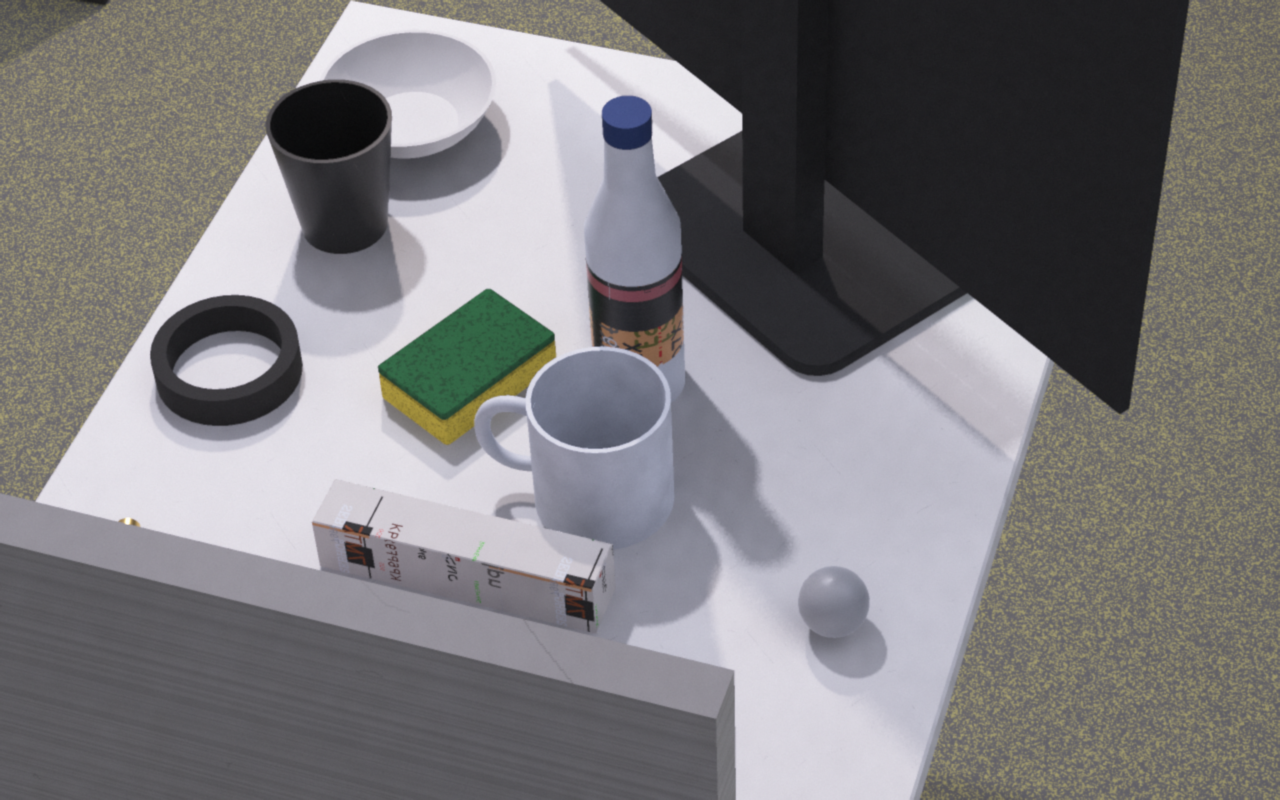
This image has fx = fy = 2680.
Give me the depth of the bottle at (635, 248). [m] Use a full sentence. From the viewpoint of this photo, the bottle at (635, 248) is 1.63 m away.
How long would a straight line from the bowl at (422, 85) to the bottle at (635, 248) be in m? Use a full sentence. The direct distance between the bowl at (422, 85) and the bottle at (635, 248) works out to 0.39 m.
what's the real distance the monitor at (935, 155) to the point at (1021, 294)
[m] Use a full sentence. The straight-line distance between the monitor at (935, 155) and the point at (1021, 294) is 0.10 m.
